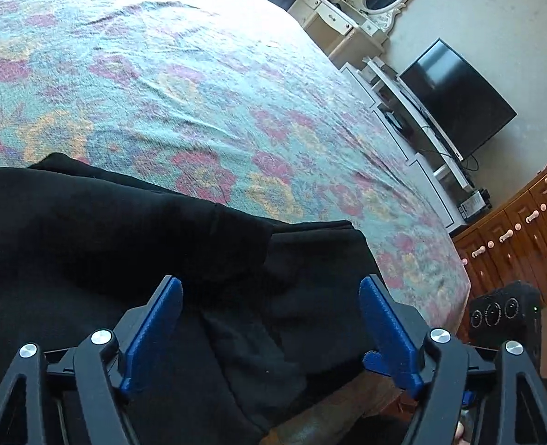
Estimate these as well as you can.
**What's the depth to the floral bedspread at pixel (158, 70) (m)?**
0.342

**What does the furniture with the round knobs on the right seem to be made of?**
It seems to be made of brown wood.

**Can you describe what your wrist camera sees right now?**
I see a black piece of clothing or fabric lying on a bed with a floral cover, with my gripper's fingers at the bottom of the view. Beyond the bed there is a flat-screen television above a light-coloured shelf unit, and wooden drawers with pale knobs stand at the right. The view is tilted, so the furniture appears at an angle.

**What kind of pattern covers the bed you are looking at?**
A multicoloured floral pattern

